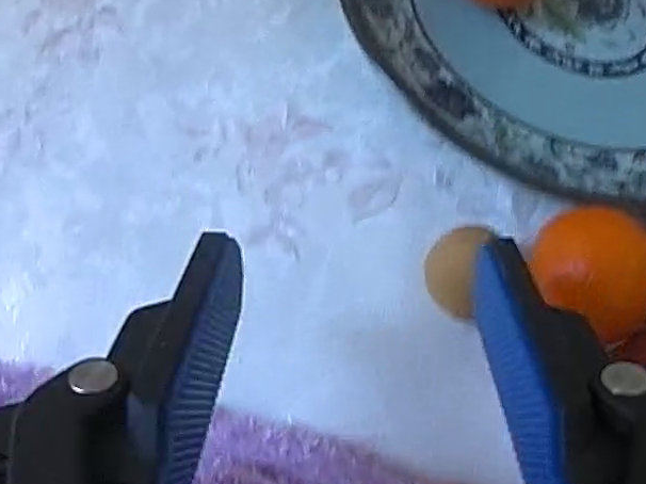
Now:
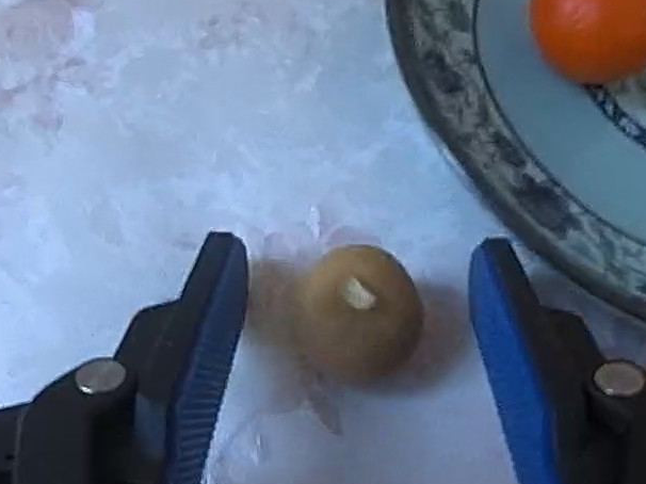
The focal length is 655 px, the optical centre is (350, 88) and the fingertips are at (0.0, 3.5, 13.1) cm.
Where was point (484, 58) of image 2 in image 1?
out of view
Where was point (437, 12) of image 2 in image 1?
out of view
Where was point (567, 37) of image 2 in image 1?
out of view
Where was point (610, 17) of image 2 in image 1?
out of view
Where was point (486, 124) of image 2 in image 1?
[410, 40]
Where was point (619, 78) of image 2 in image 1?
[525, 4]
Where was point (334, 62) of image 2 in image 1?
[302, 0]
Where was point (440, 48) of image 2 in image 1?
out of view
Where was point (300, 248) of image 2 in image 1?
[272, 134]
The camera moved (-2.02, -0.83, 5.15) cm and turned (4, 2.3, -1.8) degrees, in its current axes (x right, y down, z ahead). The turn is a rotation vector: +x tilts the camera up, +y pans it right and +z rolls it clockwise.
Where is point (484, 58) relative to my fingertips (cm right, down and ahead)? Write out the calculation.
Same point in image 1: out of view, so can't triangulate
Depth: about 16.3 cm
Right of the camera = (x - centre x) * depth / focal length = (484 - 350) * 16.3 / 655 = 3.3 cm
Down from the camera = (y - centre y) * depth / focal length = (58 - 88) * 16.3 / 655 = -0.7 cm
Offset = (right, down, depth) - fingertips = (3.3, -0.7, 16.3) - (0.0, 3.5, 13.1) = (3.3, -4.2, 3.2) cm
Would closing now pinch that exact spot? no
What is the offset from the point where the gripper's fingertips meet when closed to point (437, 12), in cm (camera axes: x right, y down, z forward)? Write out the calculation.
Same point in image 1: out of view, so can't triangulate
Depth: about 16.6 cm
Right of the camera = (x - centre x) * depth / focal length = (437 - 350) * 16.6 / 655 = 2.2 cm
Down from the camera = (y - centre y) * depth / focal length = (12 - 88) * 16.6 / 655 = -1.9 cm
Offset = (right, down, depth) - fingertips = (2.2, -1.9, 16.6) - (0.0, 3.5, 13.1) = (2.2, -5.4, 3.5) cm
Would closing now pinch that exact spot? no
